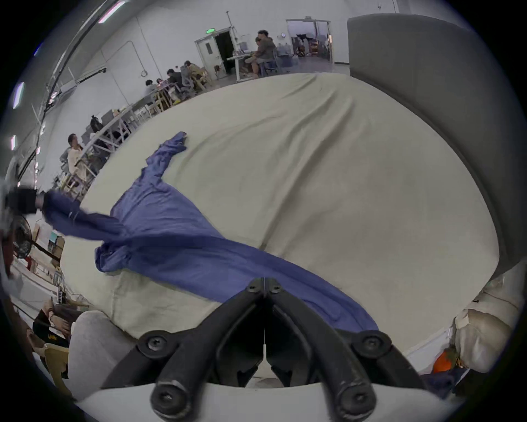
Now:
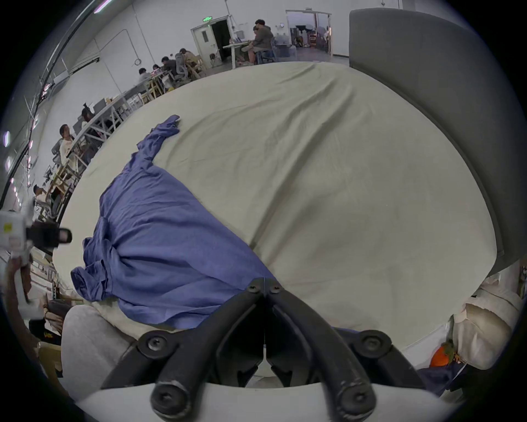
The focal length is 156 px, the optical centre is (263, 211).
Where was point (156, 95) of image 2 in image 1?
[162, 107]
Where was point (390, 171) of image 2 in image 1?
[389, 184]
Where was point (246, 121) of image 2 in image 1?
[250, 139]
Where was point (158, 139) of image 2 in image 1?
[167, 156]
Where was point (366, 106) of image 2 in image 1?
[366, 118]
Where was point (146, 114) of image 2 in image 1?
[154, 128]
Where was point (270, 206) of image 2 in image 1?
[273, 223]
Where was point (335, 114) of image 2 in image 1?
[335, 128]
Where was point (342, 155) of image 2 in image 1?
[341, 171]
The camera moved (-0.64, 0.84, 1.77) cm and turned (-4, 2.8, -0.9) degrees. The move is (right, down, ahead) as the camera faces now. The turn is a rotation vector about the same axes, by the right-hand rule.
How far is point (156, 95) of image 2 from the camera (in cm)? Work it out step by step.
In image 1: (162, 107)
Lens distortion: too large to triangulate
Depth ~ 301.2 cm
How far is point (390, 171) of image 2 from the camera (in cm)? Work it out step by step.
In image 1: (389, 184)
Lens distortion: too large to triangulate
Depth ~ 21.1 cm
